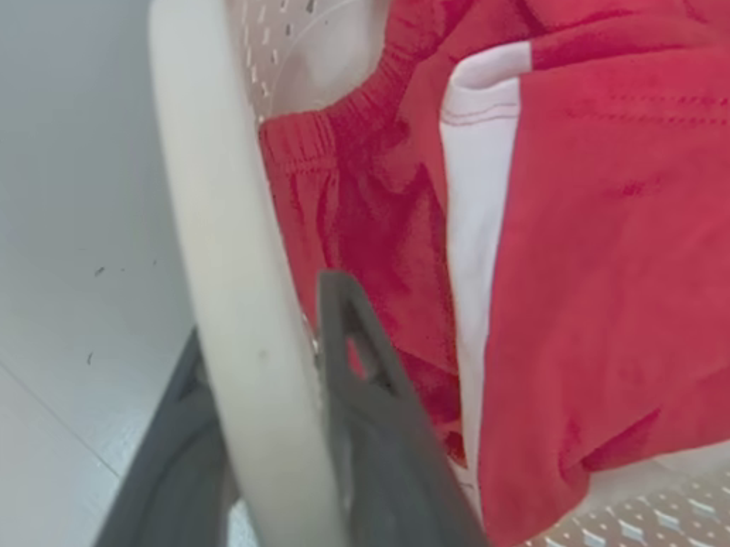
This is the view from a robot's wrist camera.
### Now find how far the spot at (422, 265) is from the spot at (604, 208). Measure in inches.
Straight line: 1.9 inches.

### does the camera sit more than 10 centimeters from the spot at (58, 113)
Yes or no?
Yes

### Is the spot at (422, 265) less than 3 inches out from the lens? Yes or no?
No

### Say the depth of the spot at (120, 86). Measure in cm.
About 21.4 centimeters from the camera.

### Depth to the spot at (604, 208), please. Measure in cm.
Roughly 15.2 centimeters from the viewpoint.

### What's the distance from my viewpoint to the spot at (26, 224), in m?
It's roughly 0.213 meters from the lens.

